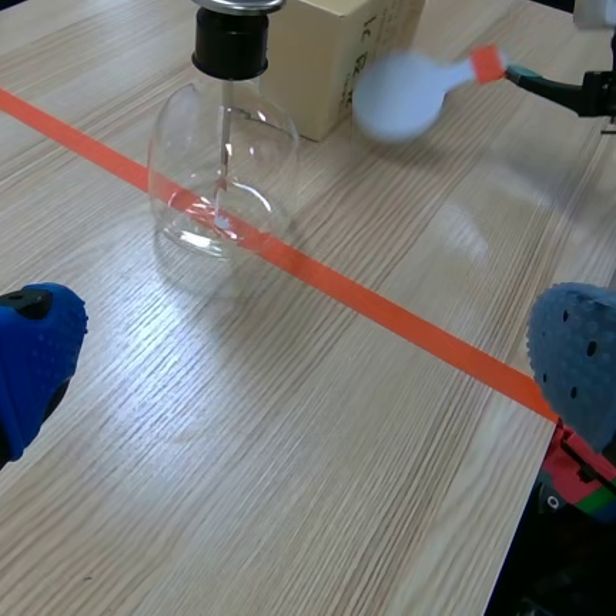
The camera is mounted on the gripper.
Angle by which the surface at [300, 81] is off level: 89°
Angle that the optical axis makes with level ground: 52°
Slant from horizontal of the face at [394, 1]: 89°
